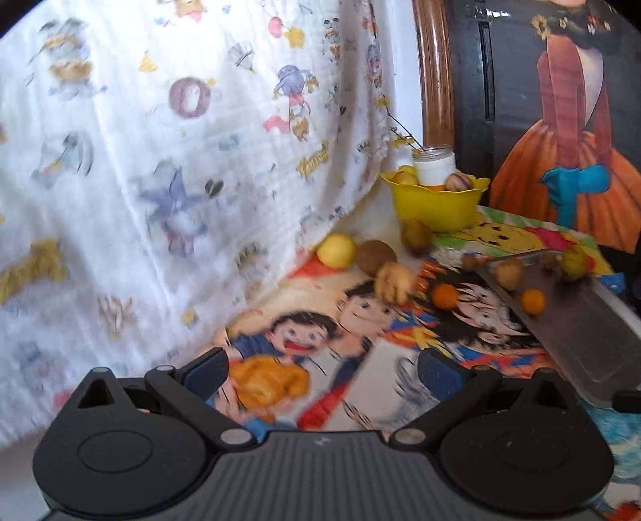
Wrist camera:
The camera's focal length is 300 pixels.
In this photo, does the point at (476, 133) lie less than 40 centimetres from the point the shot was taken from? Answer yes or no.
no

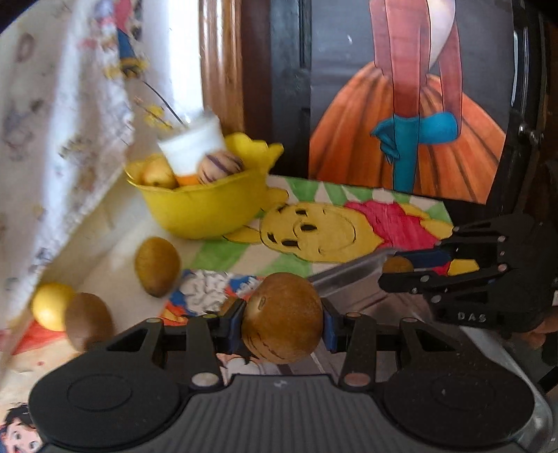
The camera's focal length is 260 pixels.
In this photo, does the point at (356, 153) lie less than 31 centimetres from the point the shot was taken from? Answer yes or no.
no

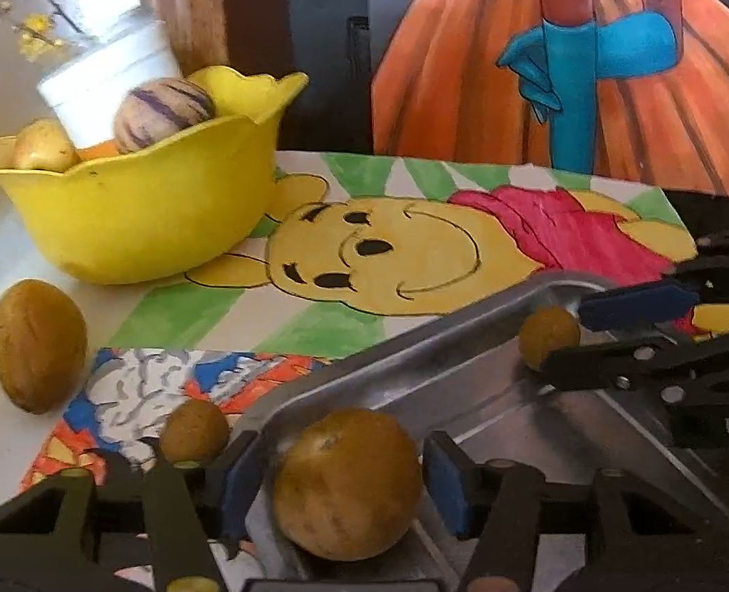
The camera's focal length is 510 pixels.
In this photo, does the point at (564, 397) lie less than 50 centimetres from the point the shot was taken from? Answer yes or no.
yes

